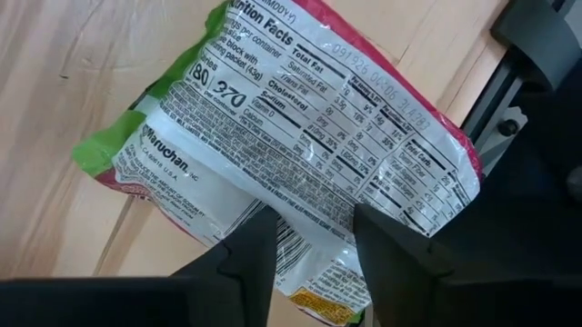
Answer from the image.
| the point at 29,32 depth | 11.2 cm |
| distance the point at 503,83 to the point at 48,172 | 23.6 cm |
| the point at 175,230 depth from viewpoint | 14.8 cm |
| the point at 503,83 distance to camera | 16.7 cm |
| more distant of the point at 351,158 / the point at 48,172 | the point at 48,172 |
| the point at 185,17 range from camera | 12.3 cm |
